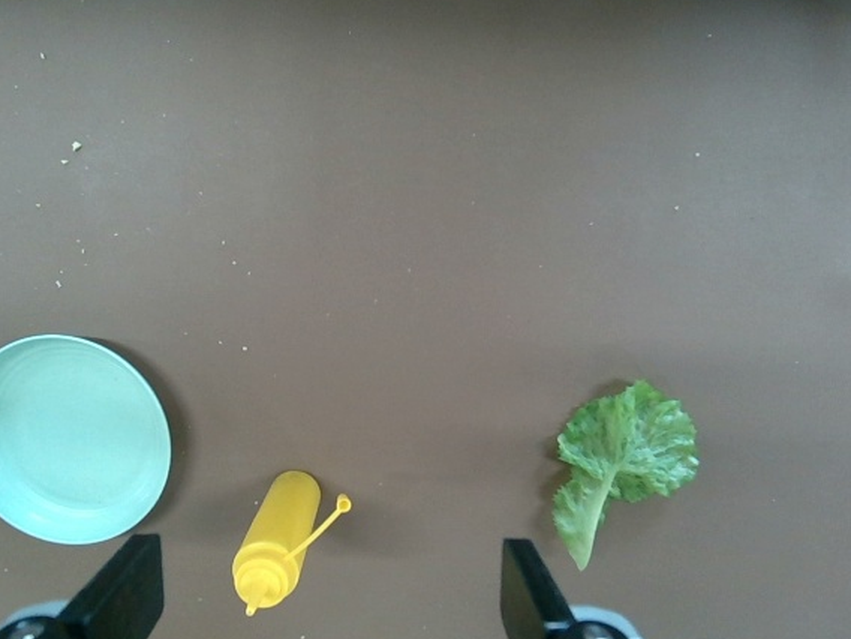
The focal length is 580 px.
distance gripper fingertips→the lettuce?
417 mm.
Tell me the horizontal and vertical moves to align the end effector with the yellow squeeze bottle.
Left by 62 mm, then down by 123 mm.
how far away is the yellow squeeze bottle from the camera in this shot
399 mm.
